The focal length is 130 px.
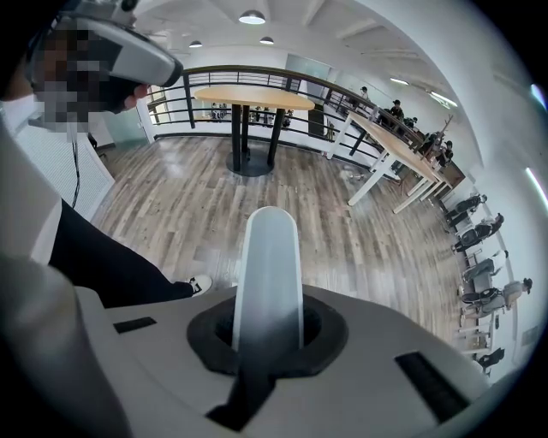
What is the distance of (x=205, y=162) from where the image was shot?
131.3 centimetres

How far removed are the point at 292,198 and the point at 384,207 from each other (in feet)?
4.548

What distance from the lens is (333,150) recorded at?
163.8 cm

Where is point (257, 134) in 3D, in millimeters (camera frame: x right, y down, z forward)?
(-218, -1202, 1695)

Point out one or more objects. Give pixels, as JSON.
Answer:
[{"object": "pale handle", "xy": [268, 257]}]

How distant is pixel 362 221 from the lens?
1239mm

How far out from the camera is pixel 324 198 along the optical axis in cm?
131.1

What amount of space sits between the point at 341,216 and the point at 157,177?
6.544 ft

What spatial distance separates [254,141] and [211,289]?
1841 mm

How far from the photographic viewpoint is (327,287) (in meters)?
0.838

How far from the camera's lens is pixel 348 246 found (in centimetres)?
104.5

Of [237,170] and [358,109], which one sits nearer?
[237,170]

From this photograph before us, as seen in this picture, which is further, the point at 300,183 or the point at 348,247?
the point at 300,183

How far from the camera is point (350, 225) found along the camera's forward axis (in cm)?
117.9

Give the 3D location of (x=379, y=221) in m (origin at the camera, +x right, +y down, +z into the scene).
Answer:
(1.284, 0.060, 1.284)

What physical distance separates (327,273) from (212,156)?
66.26 inches

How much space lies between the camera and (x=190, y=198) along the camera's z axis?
40.92 inches

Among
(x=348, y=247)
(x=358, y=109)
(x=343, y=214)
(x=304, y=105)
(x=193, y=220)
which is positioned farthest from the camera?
(x=358, y=109)
